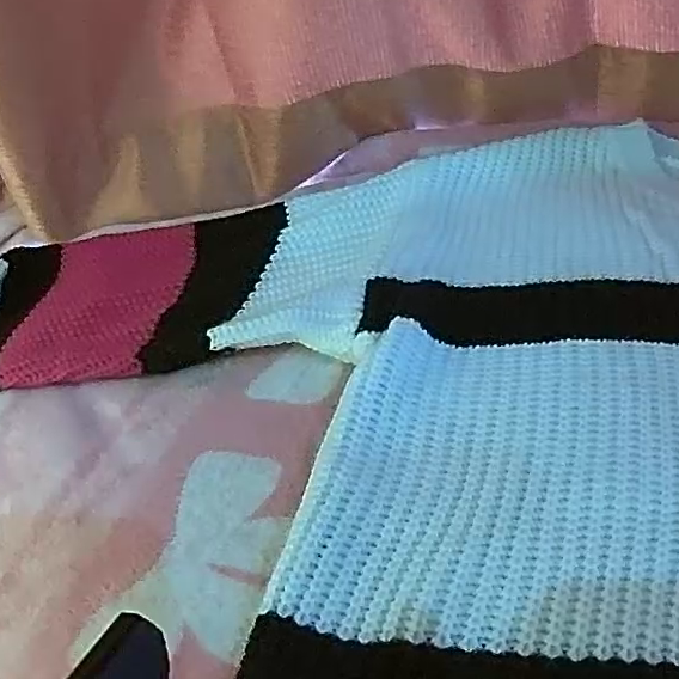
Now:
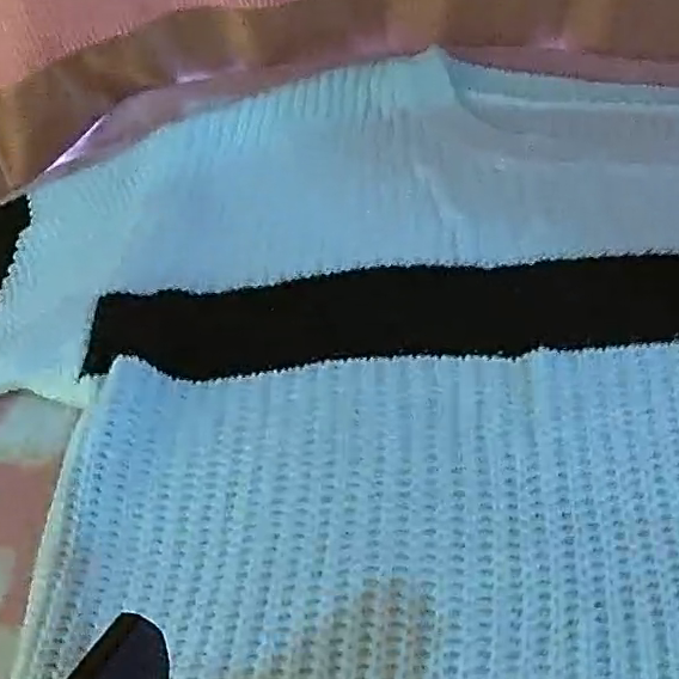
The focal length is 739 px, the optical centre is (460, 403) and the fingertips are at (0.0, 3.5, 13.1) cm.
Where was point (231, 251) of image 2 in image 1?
[479, 258]
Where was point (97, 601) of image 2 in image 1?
[368, 501]
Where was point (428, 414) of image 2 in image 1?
[650, 380]
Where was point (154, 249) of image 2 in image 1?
[411, 251]
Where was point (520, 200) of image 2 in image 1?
out of view
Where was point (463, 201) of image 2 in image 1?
[668, 238]
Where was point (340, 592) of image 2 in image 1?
[586, 501]
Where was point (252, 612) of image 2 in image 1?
[510, 515]
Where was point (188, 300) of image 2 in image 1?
[445, 290]
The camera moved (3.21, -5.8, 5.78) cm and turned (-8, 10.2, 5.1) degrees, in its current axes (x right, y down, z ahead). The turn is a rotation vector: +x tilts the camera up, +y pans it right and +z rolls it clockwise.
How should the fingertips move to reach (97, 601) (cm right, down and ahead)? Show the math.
Same point in image 1: (368, 501)
Lens distortion: too large to triangulate
Estimated depth ≈ 19.5 cm
Right of the camera ≈ -10.8 cm
Down from the camera ≈ 5.9 cm
Offset = (right, down, depth) − fingertips = (-10.8, 5.9, 19.5) − (0.0, 3.5, 13.1) = (-10.8, 2.4, 6.4) cm
Between the fingers? no
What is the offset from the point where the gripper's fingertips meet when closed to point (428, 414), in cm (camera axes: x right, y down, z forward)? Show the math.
Same point in image 1: (650, 380)
Lens distortion: small
Without the rotation = (650, 380) rotated by (8, -10.2, -5.1) degrees = (509, 267)
Parallax in y = 267 − 414 = -147 px
Pixels from centre = 267 − 403 = -136 px
Depth = (focal length × move down − pixels from centre × move ahead) ÷ parallax = (739 × (-5.8) − (-136) × 5.78) ÷ (-147) = (-4286.2 − (-786.08)) ÷ (-147) = -3500.12 ÷ (-147) = 23.8 cm
Right of the camera = (x − centre x) × depth ÷ focal length = (428 − 460) × 23.8 ÷ 739 = -1.0 cm
Down from the camera = (y − centre y) × depth ÷ focal length = (414 − 403) × 23.8 ÷ 739 = 0.4 cm
Offset = (right, down, depth) − fingertips = (-1.0, 0.4, 23.8) − (0.0, 3.5, 13.1) = (-1.0, -3.1, 10.7) cm
Between the fingers? no
